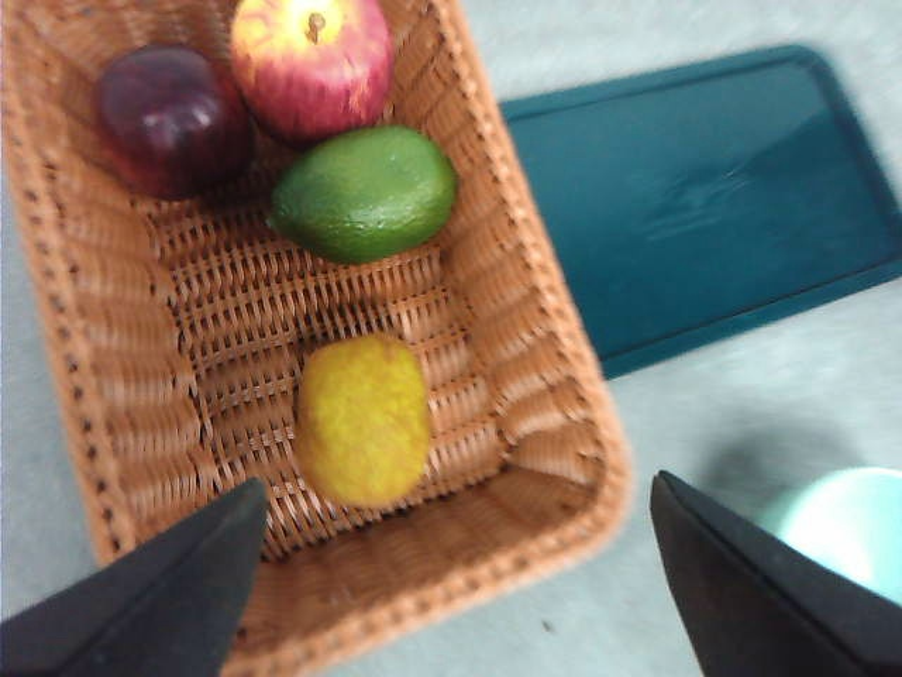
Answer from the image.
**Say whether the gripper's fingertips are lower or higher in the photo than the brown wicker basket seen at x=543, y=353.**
Lower.

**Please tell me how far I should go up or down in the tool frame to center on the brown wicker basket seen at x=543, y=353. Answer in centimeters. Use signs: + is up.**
-3.2

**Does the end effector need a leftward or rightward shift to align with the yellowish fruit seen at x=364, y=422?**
left

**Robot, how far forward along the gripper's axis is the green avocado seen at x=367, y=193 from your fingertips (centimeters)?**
16.6

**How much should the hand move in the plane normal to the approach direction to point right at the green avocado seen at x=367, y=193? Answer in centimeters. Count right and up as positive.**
(-4.0, 3.4)

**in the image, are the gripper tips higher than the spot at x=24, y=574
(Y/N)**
Y.

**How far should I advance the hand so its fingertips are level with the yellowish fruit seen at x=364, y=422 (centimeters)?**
11.6

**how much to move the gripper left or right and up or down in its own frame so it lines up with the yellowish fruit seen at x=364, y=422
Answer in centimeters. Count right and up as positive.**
(-3.9, -4.6)

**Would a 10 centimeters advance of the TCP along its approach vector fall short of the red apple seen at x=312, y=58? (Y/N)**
Y.

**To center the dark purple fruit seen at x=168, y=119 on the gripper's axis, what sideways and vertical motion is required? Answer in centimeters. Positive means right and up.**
(-11.5, 6.4)

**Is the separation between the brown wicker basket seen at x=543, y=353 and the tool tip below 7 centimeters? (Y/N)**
N.

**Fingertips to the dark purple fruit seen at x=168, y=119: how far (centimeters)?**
20.6

